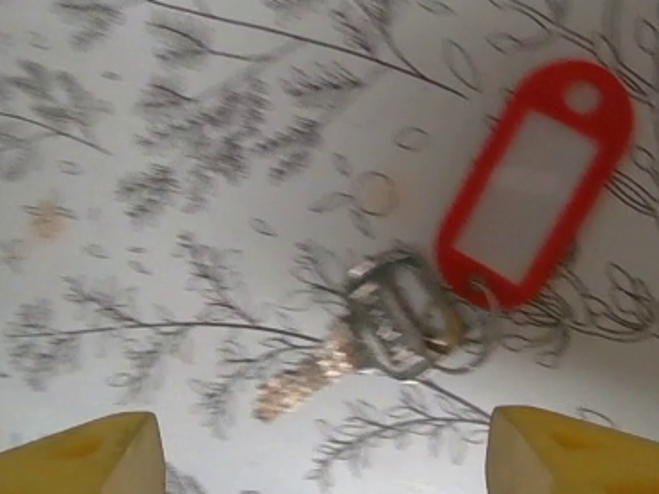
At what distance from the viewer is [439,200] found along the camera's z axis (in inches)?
5.39

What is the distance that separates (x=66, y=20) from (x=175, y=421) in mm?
107

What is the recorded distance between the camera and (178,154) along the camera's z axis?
0.165 meters

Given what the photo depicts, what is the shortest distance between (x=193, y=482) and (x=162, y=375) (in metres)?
0.026

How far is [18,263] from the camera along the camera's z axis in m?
0.193

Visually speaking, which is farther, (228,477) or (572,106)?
(228,477)

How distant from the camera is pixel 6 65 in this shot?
19.0 centimetres

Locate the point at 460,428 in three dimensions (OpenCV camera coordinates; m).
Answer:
(0.025, 0.035, 0.139)

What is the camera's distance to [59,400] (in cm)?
18.9

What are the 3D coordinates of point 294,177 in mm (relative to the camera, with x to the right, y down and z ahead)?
(-8, -15, 151)

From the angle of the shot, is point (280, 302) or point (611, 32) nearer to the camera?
point (611, 32)

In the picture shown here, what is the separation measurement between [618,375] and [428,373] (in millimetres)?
35

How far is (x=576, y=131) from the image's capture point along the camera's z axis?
12.3 centimetres

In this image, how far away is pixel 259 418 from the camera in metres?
0.160

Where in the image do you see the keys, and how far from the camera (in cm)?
(392,320), 14.4 cm

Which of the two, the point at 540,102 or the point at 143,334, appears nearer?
the point at 540,102

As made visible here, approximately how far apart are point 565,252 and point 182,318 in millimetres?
89

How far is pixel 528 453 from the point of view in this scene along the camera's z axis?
0.080 metres
